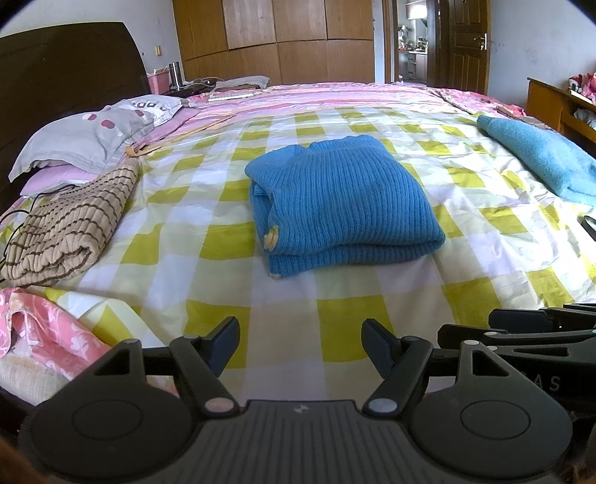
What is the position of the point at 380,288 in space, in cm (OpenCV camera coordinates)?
(6.8, 2.6, 23.1)

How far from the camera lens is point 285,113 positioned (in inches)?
28.64

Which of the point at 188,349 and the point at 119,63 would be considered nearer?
the point at 188,349

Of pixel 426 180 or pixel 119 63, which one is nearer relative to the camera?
pixel 426 180

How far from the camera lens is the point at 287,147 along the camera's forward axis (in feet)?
1.207

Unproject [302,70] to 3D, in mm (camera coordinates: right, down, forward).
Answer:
(13, -1627, 2006)

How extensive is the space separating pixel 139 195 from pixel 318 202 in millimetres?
325

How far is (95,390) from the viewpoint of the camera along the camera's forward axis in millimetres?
54

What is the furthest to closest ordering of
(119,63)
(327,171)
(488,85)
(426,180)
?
(488,85)
(119,63)
(426,180)
(327,171)

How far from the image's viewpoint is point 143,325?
0.648 feet

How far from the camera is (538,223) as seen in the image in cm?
26.9

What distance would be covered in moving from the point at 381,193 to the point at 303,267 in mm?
95

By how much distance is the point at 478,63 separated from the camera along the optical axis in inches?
69.75

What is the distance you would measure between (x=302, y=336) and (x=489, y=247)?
0.217m

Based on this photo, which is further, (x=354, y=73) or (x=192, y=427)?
(x=354, y=73)

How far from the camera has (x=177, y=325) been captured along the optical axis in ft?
0.700

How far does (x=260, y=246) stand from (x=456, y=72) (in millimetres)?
3366

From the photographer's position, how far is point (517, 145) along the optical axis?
40.3 centimetres

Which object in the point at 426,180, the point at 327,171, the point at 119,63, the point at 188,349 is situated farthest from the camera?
the point at 119,63

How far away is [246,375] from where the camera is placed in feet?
0.599

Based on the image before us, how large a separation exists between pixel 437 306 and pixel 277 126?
21.01 inches

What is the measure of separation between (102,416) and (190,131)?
82.4cm

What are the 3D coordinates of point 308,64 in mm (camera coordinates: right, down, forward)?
(67, -1671, 1969)
